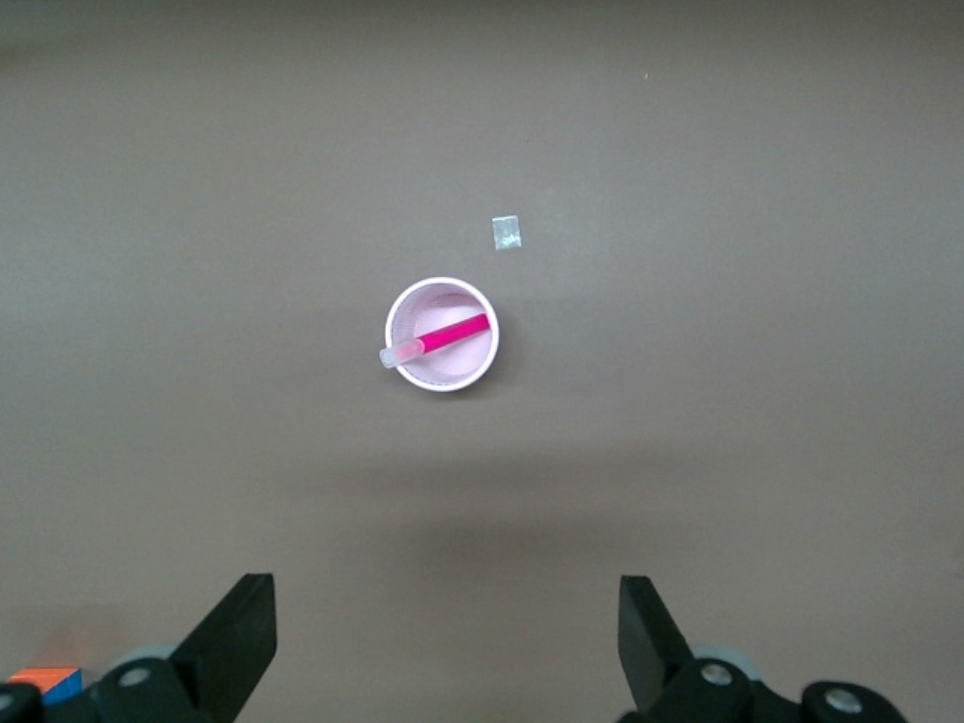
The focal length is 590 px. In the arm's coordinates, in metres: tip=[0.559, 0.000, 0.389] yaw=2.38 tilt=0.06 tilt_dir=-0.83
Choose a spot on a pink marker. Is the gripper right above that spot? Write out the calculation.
Pink marker: pixel (416, 347)
Spot straight below the gripper: (502, 398)
Error right in the image ≈ -0.064 m
Error up in the image ≈ 0.054 m
Image right, in the arm's axes = (cos(yaw), sin(yaw)) = (cos(2.38), sin(2.38)) = (-0.724, 0.690)
Image up, in the arm's axes = (-sin(yaw), cos(yaw)) = (-0.690, -0.724)
Move = error right × image right + error up × image up = -0.064 × (-0.724, 0.690) + 0.054 × (-0.690, -0.724) = (0.009, -0.083) m
Target = tip + move = (0.559, 0.000) + (0.009, -0.083) = (0.568, -0.083) m
Length of the move = √(0.009² + (-0.083)²) = 0.083 m
Lined up (within 0.02 m)? 0.083 ≥ 0.02, so no
